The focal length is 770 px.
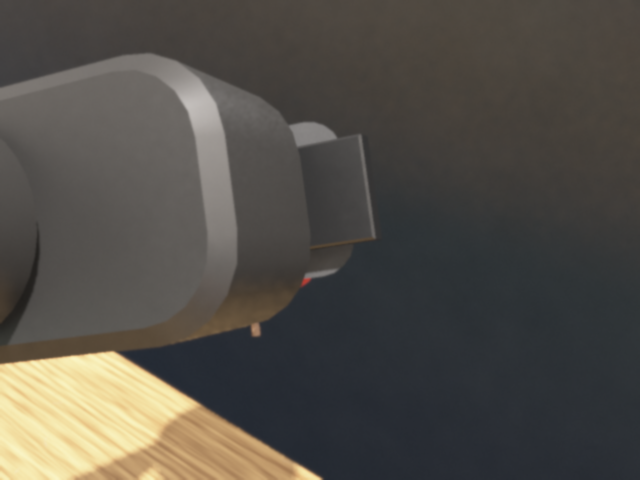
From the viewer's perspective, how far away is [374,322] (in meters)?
0.66

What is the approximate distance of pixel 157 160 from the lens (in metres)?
0.13

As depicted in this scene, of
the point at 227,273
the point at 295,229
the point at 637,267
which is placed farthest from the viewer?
the point at 637,267

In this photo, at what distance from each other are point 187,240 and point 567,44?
1.270ft

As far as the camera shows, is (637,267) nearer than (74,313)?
No

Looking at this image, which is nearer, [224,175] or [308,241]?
[224,175]

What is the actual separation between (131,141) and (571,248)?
0.43 metres

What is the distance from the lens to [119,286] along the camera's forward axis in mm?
129

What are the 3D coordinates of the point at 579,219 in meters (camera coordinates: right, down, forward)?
(0.167, -0.013, 0.495)

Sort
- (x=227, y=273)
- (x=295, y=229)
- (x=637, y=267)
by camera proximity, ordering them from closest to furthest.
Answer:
(x=227, y=273) → (x=295, y=229) → (x=637, y=267)

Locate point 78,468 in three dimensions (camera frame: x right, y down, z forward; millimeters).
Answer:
(-122, 116, 389)

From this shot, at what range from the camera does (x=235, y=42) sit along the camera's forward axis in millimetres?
628

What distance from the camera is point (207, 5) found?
632 mm

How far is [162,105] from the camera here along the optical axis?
12.6 cm

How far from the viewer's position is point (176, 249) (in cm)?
12.5

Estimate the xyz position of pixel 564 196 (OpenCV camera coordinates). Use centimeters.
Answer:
(15.7, -2.8, 49.5)

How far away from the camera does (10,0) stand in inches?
32.12

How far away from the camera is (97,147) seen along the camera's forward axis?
0.13 meters

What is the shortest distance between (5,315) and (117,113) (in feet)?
0.13

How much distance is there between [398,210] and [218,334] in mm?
310

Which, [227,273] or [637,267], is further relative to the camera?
[637,267]

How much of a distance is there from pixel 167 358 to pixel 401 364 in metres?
0.36
